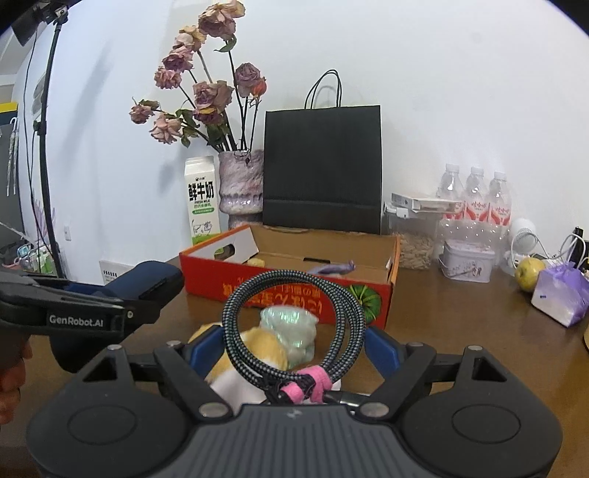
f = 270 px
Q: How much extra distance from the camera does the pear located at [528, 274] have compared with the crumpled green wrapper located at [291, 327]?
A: 0.109 m more distance.
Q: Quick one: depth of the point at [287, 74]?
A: The point at [287, 74] sits about 0.565 m away.
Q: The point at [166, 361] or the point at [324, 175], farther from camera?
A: The more distant is the point at [324, 175].
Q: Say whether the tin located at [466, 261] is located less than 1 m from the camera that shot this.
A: yes
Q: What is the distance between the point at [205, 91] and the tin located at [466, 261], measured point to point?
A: Looks like 0.597 m.
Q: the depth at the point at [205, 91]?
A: I'd estimate 0.425 m.
